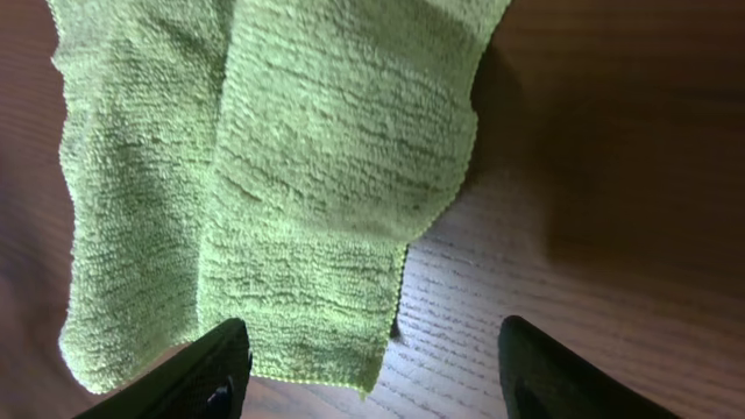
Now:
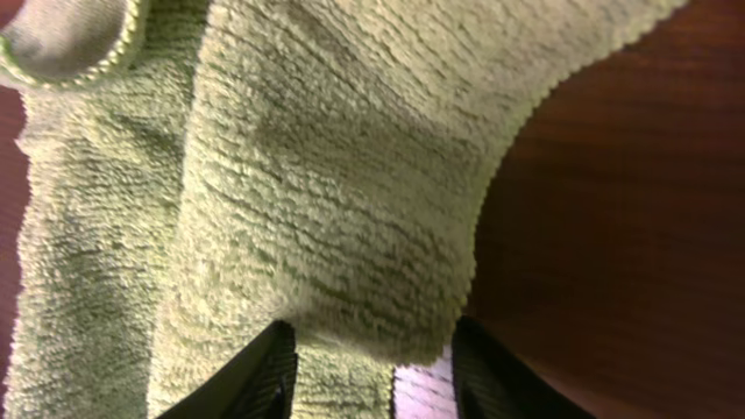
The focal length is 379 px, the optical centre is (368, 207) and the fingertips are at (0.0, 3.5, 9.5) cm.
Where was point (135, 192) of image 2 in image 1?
[172, 89]
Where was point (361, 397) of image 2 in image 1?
[379, 264]
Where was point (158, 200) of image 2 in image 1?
[192, 97]
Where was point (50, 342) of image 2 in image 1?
[106, 219]
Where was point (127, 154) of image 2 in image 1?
[164, 54]
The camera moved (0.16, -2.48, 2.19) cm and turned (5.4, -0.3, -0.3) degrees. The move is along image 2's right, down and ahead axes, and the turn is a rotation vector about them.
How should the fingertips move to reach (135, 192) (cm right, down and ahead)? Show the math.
Same point in image 1: (172, 89)
Lens distortion: small
With the camera's turn undone = (172, 89) rotated by (-5.4, 0.3, 0.3) degrees = (180, 126)
Shift in y = 126 - 192 = -66 px
Pixels from centre = 126 - 207 = -81 px
Depth = (focal length × move down - pixels from centre × move ahead) / shift = (379 × (-2.48) - (-81) × 2.19) / (-66) = (-939.92 - (-177.39)) / (-66) = -762.53 / (-66) = 11.6 cm
Right of the camera = (x - centre x) × depth / focal length = (135 - 368) × 11.6 / 379 = -7.1 cm
Down from the camera = (y - centre y) × depth / focal length = (192 - 207) × 11.6 / 379 = -0.5 cm
Offset = (right, down, depth) - fingertips = (-7.1, -0.5, 11.6) - (0.0, 3.5, 9.5) = (-7.1, -4.0, 2.1) cm
Between the fingers? no
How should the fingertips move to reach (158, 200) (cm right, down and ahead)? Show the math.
Same point in image 1: (192, 97)
Lens distortion: small
With the camera's turn undone = (192, 97) rotated by (-5.4, 0.3, 0.3) degrees = (199, 134)
Shift in y = 134 - 200 = -66 px
Pixels from centre = 134 - 207 = -73 px
Depth = (focal length × move down - pixels from centre × move ahead) / shift = (379 × (-2.48) - (-73) × 2.19) / (-66) = (-939.92 - (-159.87)) / (-66) = -780.05 / (-66) = 11.8 cm
Right of the camera = (x - centre x) × depth / focal length = (158 - 368) × 11.8 / 379 = -6.5 cm
Down from the camera = (y - centre y) × depth / focal length = (200 - 207) × 11.8 / 379 = -0.2 cm
Offset = (right, down, depth) - fingertips = (-6.5, -0.2, 11.8) - (0.0, 3.5, 9.5) = (-6.5, -3.7, 2.3) cm
Between the fingers? no
